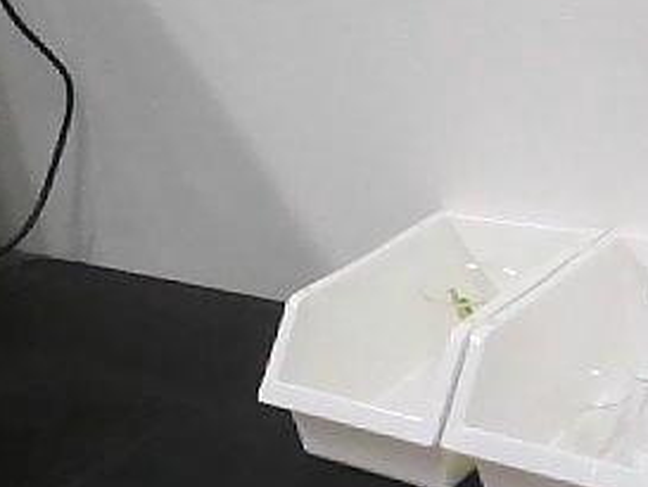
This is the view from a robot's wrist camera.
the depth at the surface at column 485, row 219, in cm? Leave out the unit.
92.1
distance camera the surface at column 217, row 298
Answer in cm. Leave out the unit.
115.4
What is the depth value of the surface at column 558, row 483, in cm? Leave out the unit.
68.2
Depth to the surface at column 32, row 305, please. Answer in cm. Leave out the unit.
122.5
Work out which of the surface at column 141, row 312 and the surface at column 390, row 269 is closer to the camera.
surface at column 390, row 269
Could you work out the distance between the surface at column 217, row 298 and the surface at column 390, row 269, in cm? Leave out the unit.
30.4
